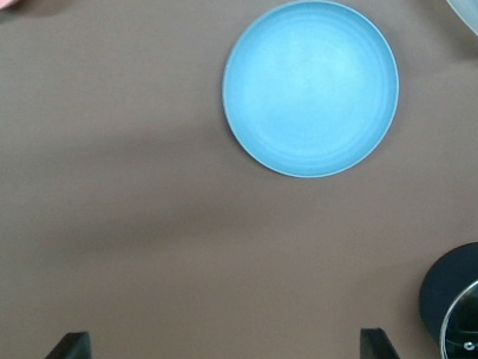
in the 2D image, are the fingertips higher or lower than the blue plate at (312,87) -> Lower.
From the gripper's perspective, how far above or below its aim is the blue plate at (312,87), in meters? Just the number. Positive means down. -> -0.111
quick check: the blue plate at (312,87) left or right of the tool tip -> right
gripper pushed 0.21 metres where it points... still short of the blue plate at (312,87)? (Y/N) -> Y.
